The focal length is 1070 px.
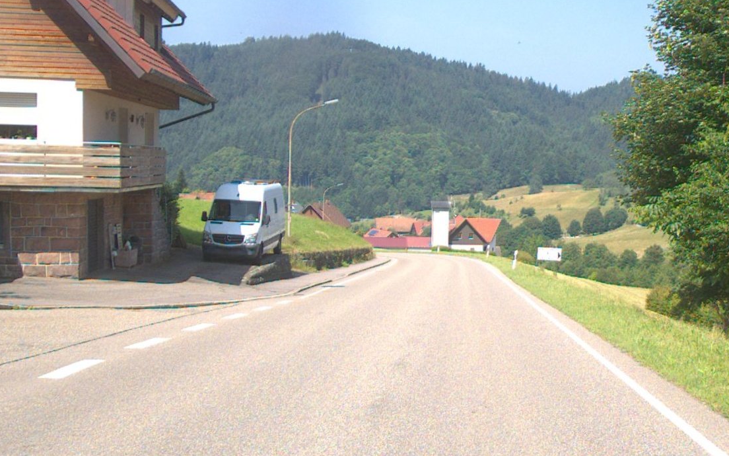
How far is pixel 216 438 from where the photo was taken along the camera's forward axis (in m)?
8.46

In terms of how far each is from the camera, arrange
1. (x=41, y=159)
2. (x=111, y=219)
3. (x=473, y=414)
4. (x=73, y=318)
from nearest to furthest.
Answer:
(x=473, y=414) → (x=73, y=318) → (x=41, y=159) → (x=111, y=219)

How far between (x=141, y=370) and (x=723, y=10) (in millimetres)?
14796

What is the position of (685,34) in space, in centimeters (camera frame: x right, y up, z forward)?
(789, 457, 2571)

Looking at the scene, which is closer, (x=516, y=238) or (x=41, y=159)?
(x=41, y=159)

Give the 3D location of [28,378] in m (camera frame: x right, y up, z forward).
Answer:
(-3.49, -1.50, 11.60)

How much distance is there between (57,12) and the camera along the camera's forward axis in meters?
28.6

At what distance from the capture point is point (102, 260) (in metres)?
32.2

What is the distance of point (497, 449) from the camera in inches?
309

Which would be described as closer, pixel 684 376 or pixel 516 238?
pixel 684 376

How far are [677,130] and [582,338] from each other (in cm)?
786

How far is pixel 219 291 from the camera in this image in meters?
29.2

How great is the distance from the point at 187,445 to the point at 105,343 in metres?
7.31

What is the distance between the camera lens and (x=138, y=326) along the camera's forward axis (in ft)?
58.3

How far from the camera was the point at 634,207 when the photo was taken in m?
23.0

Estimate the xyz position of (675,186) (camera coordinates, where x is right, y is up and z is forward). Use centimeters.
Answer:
(710, 91, 2381)

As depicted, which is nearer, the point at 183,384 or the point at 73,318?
the point at 183,384

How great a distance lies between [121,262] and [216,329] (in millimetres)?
16018

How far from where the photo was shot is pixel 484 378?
11781 millimetres

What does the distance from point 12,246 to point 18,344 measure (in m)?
15.4

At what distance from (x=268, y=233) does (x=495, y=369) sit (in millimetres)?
26402

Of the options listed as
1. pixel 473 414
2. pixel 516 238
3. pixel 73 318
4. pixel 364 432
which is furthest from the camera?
pixel 516 238

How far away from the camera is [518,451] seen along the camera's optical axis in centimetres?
772
